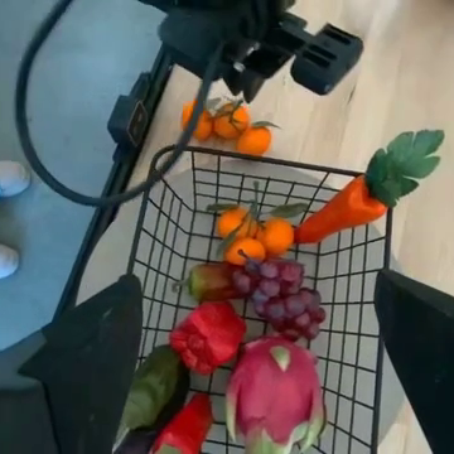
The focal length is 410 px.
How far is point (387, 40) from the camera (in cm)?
55.7
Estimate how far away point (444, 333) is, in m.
0.077
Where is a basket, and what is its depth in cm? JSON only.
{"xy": [178, 240], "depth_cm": 48.5}
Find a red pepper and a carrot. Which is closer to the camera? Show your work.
Red pepper: at (206, 339), depth ≈ 38.4 cm
Carrot: at (405, 163), depth ≈ 33.2 cm
Depths: 33.2 < 38.4
Answer: carrot
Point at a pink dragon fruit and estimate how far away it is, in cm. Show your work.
Location: (276, 405)
Edges: (226, 395), (322, 395)
Apparent size = 322 − 226 = 96 px
Actual size ≈ 8.4 cm
Depth = focal length × actual size ÷ apparent size = 410 × 8.4 ÷ 96 = 35.9 cm
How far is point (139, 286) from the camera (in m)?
0.103
